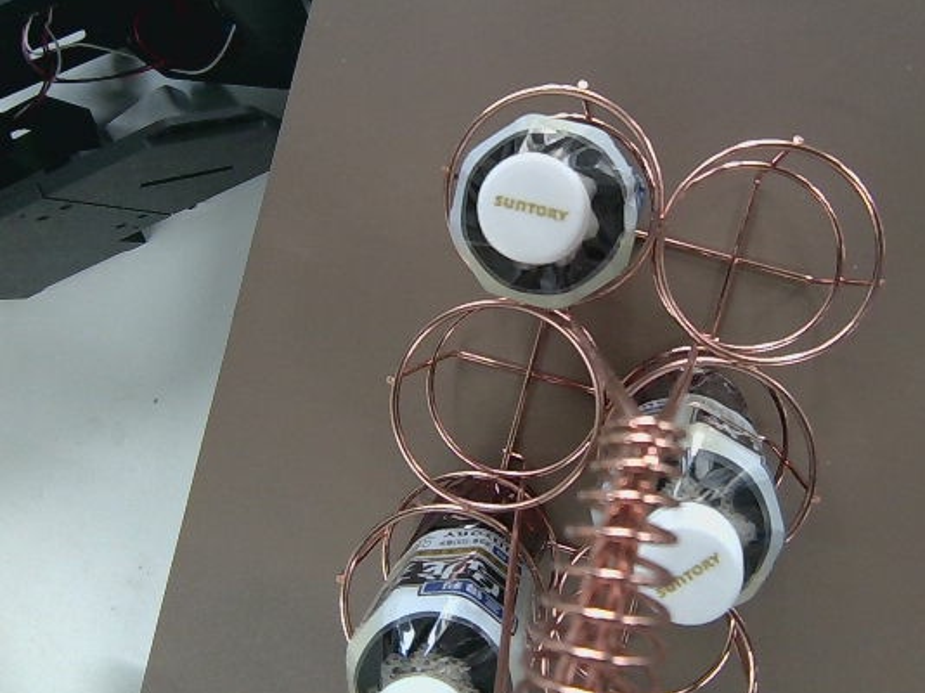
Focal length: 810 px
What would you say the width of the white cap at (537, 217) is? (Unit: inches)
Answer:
1.3 in
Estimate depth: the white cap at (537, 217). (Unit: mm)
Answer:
225 mm
